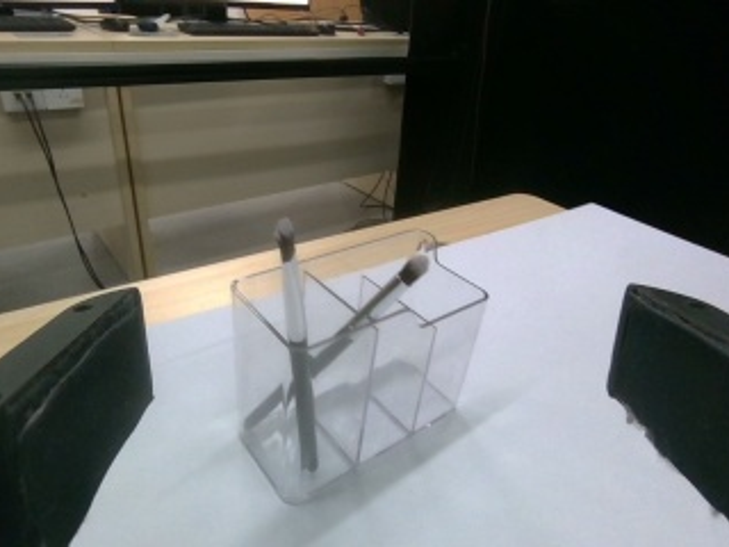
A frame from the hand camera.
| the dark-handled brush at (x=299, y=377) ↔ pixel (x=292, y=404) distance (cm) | 1.6 |
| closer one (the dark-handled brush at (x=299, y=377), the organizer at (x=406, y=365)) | dark-handled brush |
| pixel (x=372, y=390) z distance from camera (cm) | 23.9 |
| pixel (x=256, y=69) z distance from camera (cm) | 103.4 |
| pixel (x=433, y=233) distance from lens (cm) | 58.7 |
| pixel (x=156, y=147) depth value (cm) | 135.3 |
